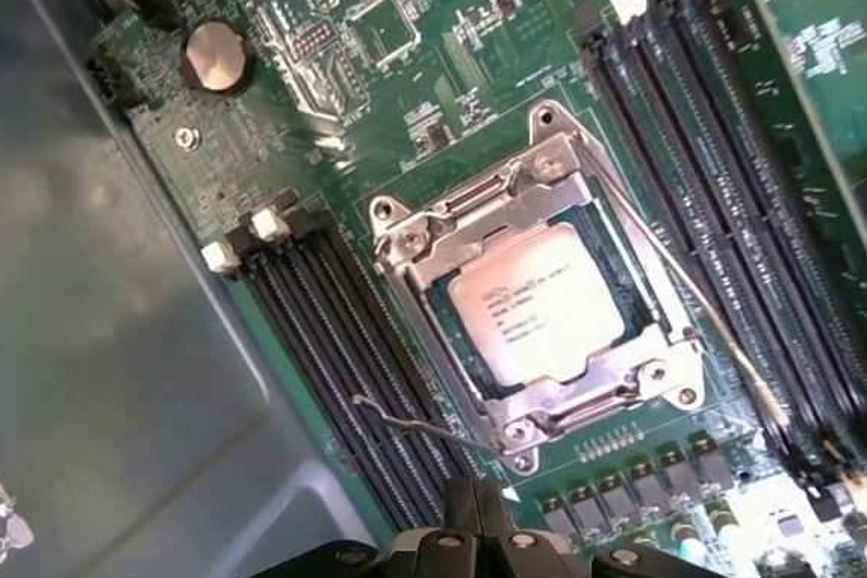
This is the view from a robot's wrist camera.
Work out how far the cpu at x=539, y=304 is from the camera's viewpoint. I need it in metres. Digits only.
0.177
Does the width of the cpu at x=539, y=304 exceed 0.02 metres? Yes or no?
Yes
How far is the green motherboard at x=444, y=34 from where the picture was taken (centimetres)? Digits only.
17.2
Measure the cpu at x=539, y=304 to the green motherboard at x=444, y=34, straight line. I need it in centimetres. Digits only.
8.4
